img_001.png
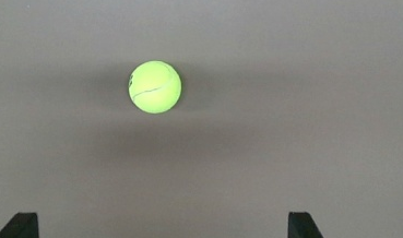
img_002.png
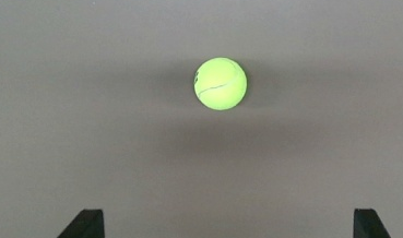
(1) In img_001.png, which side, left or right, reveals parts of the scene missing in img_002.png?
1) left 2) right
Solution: 2
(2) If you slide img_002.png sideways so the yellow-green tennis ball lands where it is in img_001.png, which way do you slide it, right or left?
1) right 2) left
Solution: 2
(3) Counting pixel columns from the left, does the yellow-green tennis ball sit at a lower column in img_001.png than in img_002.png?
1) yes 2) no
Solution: 1
